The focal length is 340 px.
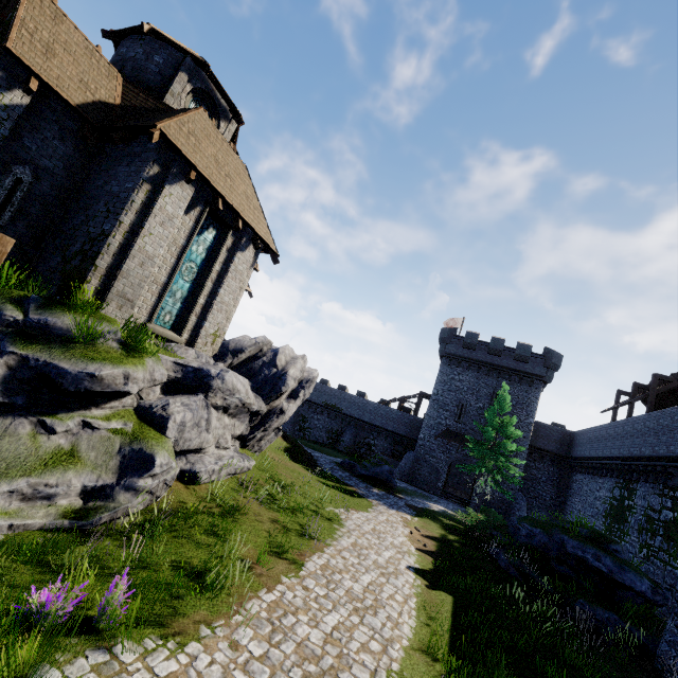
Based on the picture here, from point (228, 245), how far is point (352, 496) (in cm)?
1507

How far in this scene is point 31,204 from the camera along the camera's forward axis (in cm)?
1050

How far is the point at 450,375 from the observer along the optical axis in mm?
36688

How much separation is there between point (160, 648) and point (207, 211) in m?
12.2

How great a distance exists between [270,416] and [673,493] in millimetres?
19462

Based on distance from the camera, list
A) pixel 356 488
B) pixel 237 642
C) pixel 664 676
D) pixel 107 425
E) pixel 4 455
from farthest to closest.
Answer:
1. pixel 356 488
2. pixel 664 676
3. pixel 107 425
4. pixel 4 455
5. pixel 237 642

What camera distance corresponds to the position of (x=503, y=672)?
7555 millimetres

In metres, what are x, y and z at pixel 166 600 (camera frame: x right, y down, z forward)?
(-3.03, 4.59, 5.96)

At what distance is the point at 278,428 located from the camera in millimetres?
16609

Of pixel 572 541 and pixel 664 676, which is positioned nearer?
pixel 664 676

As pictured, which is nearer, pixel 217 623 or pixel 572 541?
pixel 217 623

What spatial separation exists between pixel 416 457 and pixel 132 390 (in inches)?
1261

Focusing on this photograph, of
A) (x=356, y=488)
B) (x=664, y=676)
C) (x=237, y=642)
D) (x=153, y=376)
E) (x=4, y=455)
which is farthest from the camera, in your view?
(x=356, y=488)

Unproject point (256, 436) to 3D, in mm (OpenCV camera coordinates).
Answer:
(-3697, 4413, 15266)

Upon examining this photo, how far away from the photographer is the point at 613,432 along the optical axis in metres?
23.6

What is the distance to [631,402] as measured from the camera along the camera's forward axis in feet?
72.7

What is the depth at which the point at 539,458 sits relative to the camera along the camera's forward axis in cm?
3400

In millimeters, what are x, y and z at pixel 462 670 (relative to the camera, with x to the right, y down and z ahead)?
(2550, 6840, 7004)

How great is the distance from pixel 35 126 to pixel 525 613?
70.7 feet

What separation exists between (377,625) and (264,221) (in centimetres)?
1509

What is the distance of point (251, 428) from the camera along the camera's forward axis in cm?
1511

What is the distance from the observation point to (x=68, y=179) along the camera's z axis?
36.6 ft

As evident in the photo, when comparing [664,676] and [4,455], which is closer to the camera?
[4,455]
